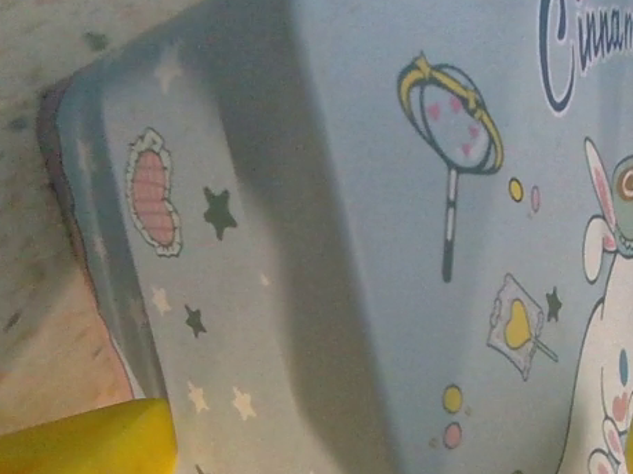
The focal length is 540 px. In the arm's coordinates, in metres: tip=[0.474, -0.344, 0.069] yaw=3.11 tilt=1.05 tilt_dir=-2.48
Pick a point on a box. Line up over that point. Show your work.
Box: at (379, 199)
Where the gripper would land: (400, 429)
Gap right in the picture ≈ -0.033 m
Gap up in the picture ≈ 0.033 m
Picture right, in the arm's axes = (cos(yaw), sin(yaw)) = (cos(3.11), sin(3.11)) = (-1.000, 0.032)
Picture up, in the arm's axes = (-sin(yaw), cos(yaw)) = (-0.032, -1.000)
Move = gap right × picture right + gap up × picture up = -0.033 × (-1.000, 0.032) + 0.033 × (-0.032, -1.000) = (0.032, -0.034) m
Target = tip + move = (0.474, -0.344) + (0.032, -0.034) = (0.506, -0.378) m
Length of the move = √(0.032² + (-0.034)²) = 0.047 m
Lined up to begin with (within 0.02 m)? 0.047 ≥ 0.02, so no
